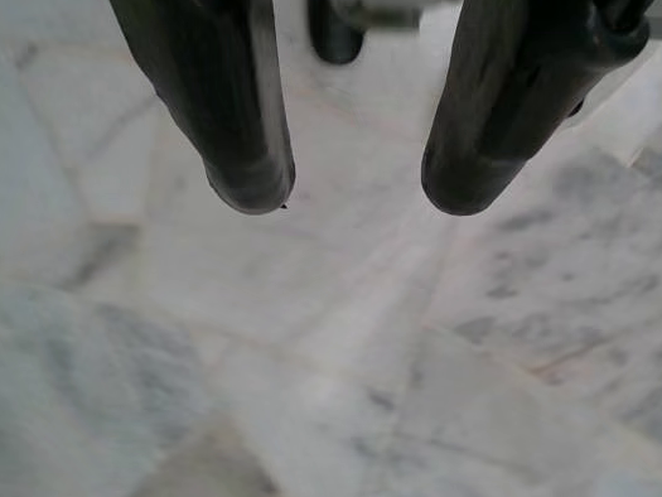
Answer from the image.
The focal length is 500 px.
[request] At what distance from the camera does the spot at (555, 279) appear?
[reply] Looking through the camera, the spot at (555, 279) is about 682 mm away.
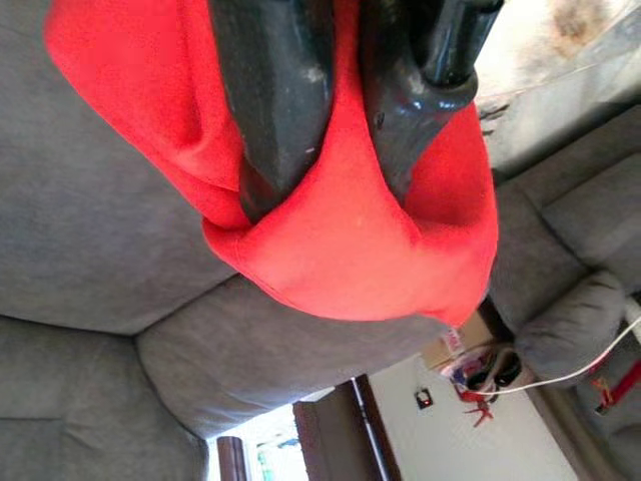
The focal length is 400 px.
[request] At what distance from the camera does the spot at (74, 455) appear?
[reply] Looking through the camera, the spot at (74, 455) is about 541 mm away.
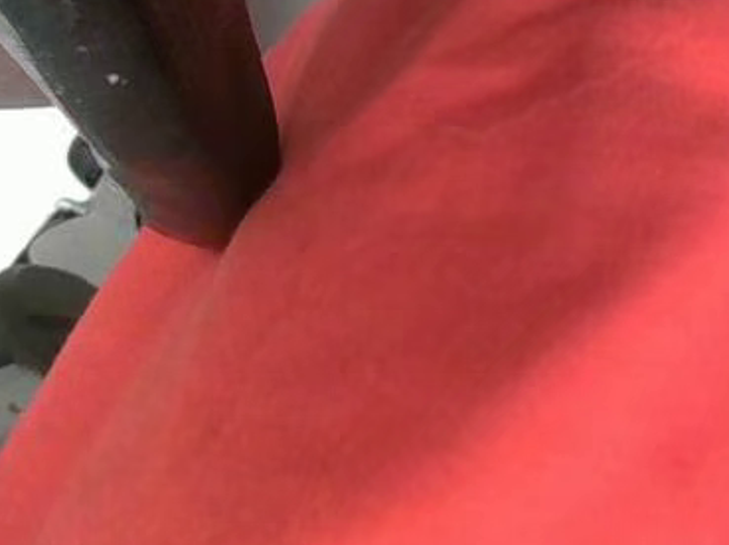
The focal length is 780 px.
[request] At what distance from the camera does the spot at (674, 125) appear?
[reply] Looking through the camera, the spot at (674, 125) is about 61 mm away.
